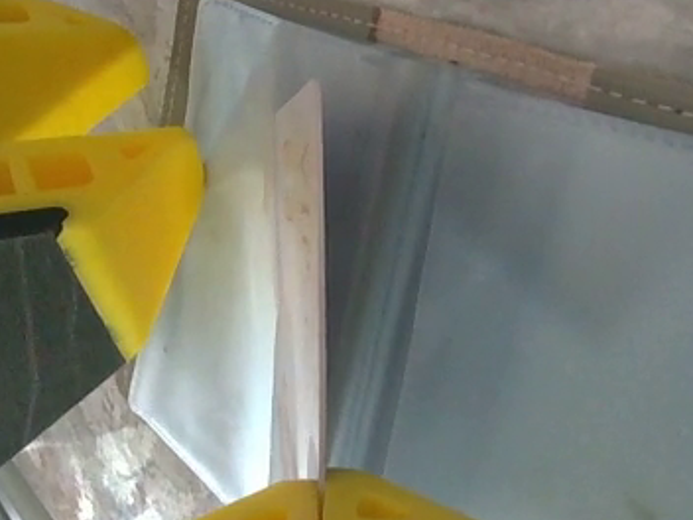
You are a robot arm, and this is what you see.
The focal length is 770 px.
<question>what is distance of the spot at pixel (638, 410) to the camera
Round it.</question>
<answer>0.10 m</answer>
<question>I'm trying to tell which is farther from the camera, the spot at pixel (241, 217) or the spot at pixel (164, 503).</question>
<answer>the spot at pixel (164, 503)</answer>
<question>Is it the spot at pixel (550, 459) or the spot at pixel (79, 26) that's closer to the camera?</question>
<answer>the spot at pixel (550, 459)</answer>
